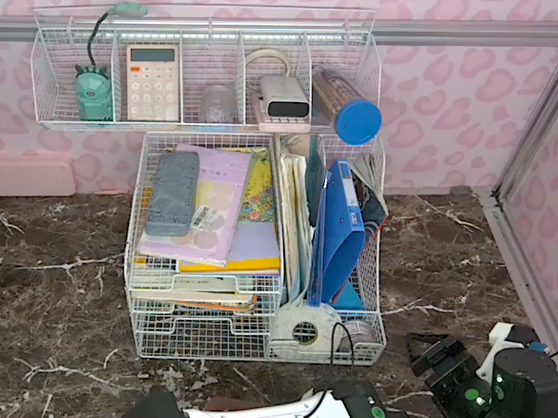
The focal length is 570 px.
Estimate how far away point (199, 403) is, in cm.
92.8
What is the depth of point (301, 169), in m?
0.850
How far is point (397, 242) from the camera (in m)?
1.151
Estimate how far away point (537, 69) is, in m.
1.050
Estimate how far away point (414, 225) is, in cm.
118.1
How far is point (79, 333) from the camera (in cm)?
102.3
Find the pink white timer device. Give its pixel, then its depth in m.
(285, 109), 0.901 m
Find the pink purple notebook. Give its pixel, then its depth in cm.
(224, 174), 95.3 cm
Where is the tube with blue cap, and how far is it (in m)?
(358, 120), 0.848 m
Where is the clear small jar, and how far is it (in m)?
(217, 103), 0.969 m
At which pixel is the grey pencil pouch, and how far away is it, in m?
(175, 187), 0.896 m
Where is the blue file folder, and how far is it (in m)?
(339, 225), 0.914 m
